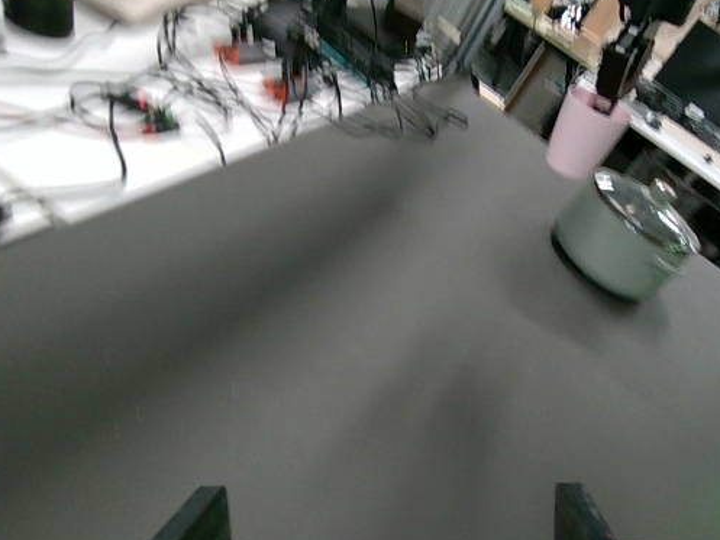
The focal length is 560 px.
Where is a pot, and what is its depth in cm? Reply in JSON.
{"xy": [619, 230], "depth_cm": 96.9}
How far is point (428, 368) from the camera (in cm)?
67.5
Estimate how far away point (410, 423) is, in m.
0.603
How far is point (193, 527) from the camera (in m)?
0.129
